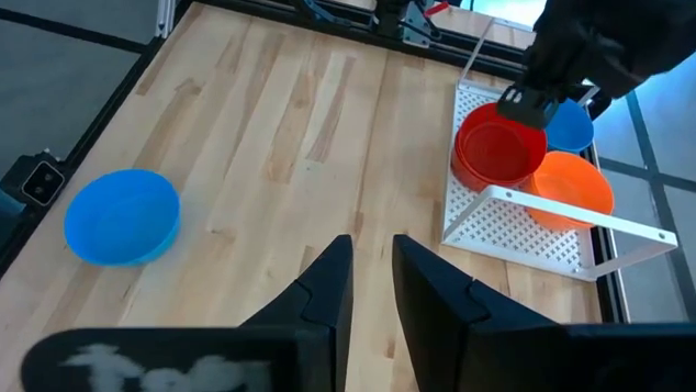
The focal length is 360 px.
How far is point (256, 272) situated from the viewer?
436mm

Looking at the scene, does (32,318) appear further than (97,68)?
No

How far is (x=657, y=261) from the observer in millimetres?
1539

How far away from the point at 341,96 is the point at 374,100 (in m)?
0.06

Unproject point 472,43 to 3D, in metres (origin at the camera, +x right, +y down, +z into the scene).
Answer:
(0.239, -0.293, 0.681)

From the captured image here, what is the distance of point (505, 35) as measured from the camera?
0.73m

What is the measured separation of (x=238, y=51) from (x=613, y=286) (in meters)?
0.67

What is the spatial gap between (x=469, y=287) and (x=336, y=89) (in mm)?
562

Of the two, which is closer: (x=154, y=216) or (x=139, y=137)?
(x=154, y=216)

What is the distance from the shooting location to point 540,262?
1.622 feet

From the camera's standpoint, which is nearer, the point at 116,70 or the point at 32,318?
the point at 32,318

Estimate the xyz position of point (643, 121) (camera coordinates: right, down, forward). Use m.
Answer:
(1.642, -0.414, 1.971)

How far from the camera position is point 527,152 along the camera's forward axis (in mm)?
526

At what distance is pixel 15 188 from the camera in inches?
15.32

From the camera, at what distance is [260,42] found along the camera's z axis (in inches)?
24.59

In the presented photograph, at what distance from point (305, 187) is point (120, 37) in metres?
1.71

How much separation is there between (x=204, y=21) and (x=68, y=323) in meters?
0.52

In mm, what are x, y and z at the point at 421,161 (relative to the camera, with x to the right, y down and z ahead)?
(112, -53, 552)

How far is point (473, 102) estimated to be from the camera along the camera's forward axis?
2.055 feet

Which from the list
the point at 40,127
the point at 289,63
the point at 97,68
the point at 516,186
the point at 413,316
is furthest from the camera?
the point at 97,68

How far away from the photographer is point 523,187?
52.6 cm

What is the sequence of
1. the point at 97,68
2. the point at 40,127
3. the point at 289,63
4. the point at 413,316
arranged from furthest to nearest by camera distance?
the point at 97,68
the point at 40,127
the point at 289,63
the point at 413,316

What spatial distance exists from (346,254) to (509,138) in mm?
532
